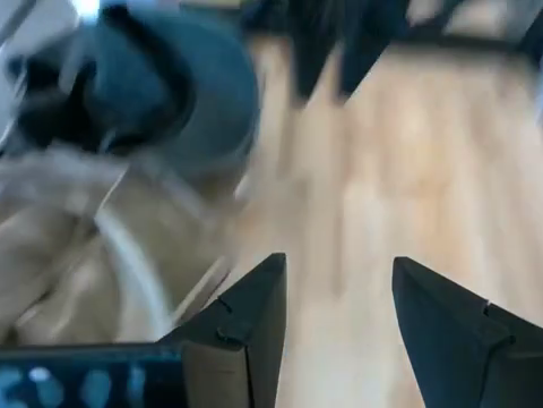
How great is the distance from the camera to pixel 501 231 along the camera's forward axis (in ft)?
1.47

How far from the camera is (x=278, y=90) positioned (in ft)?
2.05

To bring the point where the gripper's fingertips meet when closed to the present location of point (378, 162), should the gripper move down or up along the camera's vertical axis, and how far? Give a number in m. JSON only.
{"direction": "up", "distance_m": 0.081}

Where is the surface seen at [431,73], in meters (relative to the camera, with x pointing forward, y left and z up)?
(0.641, -0.292, 0.238)

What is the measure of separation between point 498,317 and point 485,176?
515 mm

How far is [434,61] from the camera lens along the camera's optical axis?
662 mm

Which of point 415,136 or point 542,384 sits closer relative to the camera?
point 542,384

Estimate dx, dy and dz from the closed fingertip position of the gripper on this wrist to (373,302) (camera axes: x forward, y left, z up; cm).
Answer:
(29.8, -9.5, -9.1)

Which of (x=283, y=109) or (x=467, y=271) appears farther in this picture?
(x=283, y=109)

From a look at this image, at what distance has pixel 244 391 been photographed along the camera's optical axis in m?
0.06

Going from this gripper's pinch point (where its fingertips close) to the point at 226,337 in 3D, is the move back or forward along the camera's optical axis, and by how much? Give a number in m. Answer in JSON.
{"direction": "back", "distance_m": 0.046}

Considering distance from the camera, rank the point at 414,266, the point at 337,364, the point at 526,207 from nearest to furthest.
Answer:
1. the point at 414,266
2. the point at 337,364
3. the point at 526,207

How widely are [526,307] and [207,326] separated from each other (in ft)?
1.49

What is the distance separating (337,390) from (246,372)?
343mm

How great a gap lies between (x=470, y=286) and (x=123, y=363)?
1.493 feet

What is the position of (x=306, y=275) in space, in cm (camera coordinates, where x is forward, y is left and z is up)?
(42.9, -4.2, -8.5)

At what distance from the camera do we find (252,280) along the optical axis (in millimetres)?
86

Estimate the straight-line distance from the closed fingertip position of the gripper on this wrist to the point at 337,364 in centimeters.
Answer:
30.4

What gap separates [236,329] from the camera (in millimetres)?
64

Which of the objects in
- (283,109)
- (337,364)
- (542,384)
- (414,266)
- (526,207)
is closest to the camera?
(542,384)

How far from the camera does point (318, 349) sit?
1.250ft

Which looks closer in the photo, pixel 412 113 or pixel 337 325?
pixel 337 325

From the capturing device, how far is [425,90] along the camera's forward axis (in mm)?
614

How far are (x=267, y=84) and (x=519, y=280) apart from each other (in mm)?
480

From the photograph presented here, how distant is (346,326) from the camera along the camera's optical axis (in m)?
0.39

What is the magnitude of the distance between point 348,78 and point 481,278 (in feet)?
0.95

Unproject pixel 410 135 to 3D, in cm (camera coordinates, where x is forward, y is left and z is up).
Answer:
(55.2, -21.6, 10.7)
